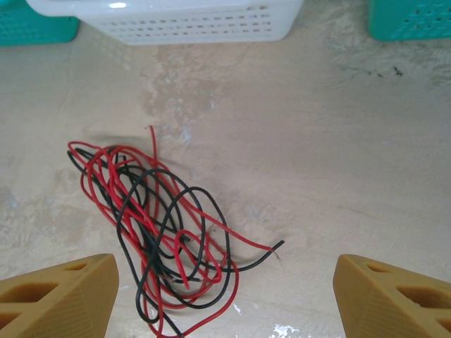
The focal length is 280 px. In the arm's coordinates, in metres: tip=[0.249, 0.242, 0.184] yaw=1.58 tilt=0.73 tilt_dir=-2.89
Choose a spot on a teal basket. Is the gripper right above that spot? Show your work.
Teal basket: at (395, 19)
Where the gripper would land: (265, 247)
Error right in the picture: about 0.116 m
Error up in the picture: about 0.182 m
Picture right, in the arm's axes = (cos(yaw), sin(yaw)) = (cos(1.58), sin(1.58)) = (-0.009, 1.000)
Picture up, in the arm's axes = (-sin(yaw), cos(yaw)) = (-1.000, -0.009)
Move = error right * picture right + error up * picture up = 0.116 * (-0.009, 1.000) + 0.182 * (-1.000, -0.009) = (-0.183, 0.114) m
New position = tip + move = (0.249, 0.242) + (-0.183, 0.114) = (0.066, 0.356) m
Distance to move = sqrt((-0.183)^2 + 0.114^2) = 0.216 m
Lined up (within 0.02 m)? 0.216 >= 0.02, so no
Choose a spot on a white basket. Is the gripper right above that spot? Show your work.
White basket: at (152, 24)
Where the gripper would land: (265, 247)
Error right in the picture: about -0.094 m
Error up in the picture: about 0.203 m
Picture right, in the arm's axes = (cos(yaw), sin(yaw)) = (cos(1.58), sin(1.58)) = (-0.009, 1.000)
Picture up, in the arm's axes = (-sin(yaw), cos(yaw)) = (-1.000, -0.009)
Move = error right * picture right + error up * picture up = -0.094 * (-0.009, 1.000) + 0.203 * (-1.000, -0.009) = (-0.202, -0.096) m
New position = tip + move = (0.249, 0.242) + (-0.202, -0.096) = (0.047, 0.146) m
Distance to move = sqrt((-0.202)^2 + (-0.096)^2) = 0.224 m
Lined up (within 0.02 m)? 0.224 >= 0.02, so no
